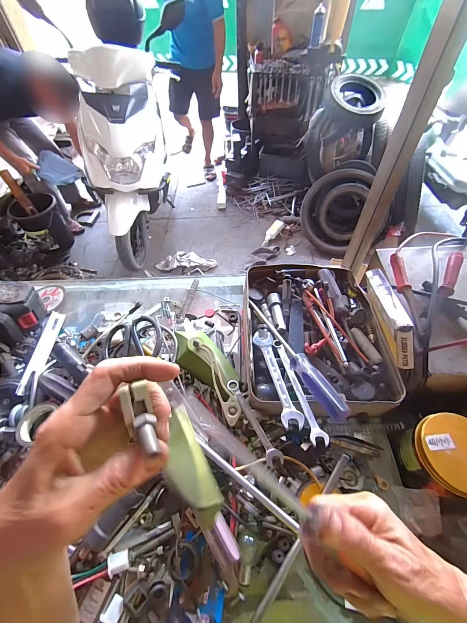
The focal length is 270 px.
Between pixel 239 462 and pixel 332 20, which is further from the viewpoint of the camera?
pixel 332 20

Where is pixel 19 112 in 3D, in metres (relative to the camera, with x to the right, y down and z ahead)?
(-1.324, -1.226, 1.660)

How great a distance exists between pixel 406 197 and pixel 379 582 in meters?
2.280

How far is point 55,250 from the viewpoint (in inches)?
79.44

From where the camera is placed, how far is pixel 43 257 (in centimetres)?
195.3

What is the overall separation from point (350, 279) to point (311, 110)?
2.278 m

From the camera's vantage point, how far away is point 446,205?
7.268 feet

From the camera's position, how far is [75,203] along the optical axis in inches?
90.54

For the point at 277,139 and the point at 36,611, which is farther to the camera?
the point at 277,139

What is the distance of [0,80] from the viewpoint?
153.1 centimetres

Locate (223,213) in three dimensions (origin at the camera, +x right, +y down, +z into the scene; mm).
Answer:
(-87, -845, 2366)

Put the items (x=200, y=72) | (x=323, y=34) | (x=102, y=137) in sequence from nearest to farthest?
(x=102, y=137) → (x=323, y=34) → (x=200, y=72)

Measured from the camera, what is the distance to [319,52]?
6.299 feet

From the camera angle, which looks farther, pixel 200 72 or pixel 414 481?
pixel 200 72

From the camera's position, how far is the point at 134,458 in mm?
160

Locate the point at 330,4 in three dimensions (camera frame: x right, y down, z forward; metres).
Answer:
(0.667, -2.123, 1.917)

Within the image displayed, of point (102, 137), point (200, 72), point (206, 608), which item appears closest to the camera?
point (206, 608)

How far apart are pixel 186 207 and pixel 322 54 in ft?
4.704

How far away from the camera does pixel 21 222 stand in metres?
1.940

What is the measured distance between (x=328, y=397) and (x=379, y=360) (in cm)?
12.7

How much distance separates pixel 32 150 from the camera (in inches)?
74.58

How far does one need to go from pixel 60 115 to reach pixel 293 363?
226.1cm

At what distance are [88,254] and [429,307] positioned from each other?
2145mm
